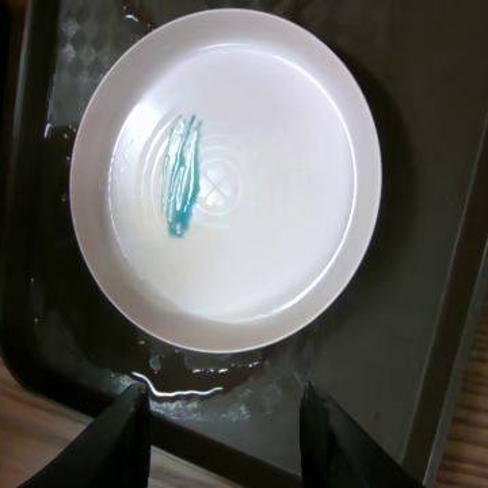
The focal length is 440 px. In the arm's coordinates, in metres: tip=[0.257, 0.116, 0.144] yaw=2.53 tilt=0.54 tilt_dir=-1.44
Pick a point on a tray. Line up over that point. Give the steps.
Tray: pixel (441, 58)
Where the gripper would land: (328, 302)
Offset right in the image ≈ 0.050 m
Offset up in the image ≈ 0.119 m
Image right, in the arm's axes = (cos(yaw), sin(yaw)) = (cos(2.53), sin(2.53)) = (-0.819, 0.574)
Image up, in the arm's axes = (-sin(yaw), cos(yaw)) = (-0.574, -0.819)
Move = offset right * image right + offset up * image up = 0.050 * (-0.819, 0.574) + 0.119 * (-0.574, -0.819) = (-0.109, -0.069) m
New position = tip + move = (0.257, 0.116) + (-0.109, -0.069) = (0.148, 0.047) m
Distance to move = sqrt((-0.109)^2 + (-0.069)^2) = 0.129 m
Lined up to begin with (within 0.02 m)? 0.129 >= 0.02, so no
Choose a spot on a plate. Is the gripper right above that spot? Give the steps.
Plate: pixel (227, 170)
Where the gripper would land: (328, 302)
Offset right in the image ≈ -0.062 m
Offset up in the image ≈ 0.070 m
Image right, in the arm's axes = (cos(yaw), sin(yaw)) = (cos(2.53), sin(2.53)) = (-0.819, 0.574)
Image up, in the arm's axes = (-sin(yaw), cos(yaw)) = (-0.574, -0.819)
Move = offset right * image right + offset up * image up = -0.062 * (-0.819, 0.574) + 0.070 * (-0.574, -0.819) = (0.011, -0.093) m
New position = tip + move = (0.257, 0.116) + (0.011, -0.093) = (0.268, 0.023) m
Distance to move = sqrt(0.011^2 + (-0.093)^2) = 0.094 m
Lined up (within 0.02 m)? 0.094 >= 0.02, so no
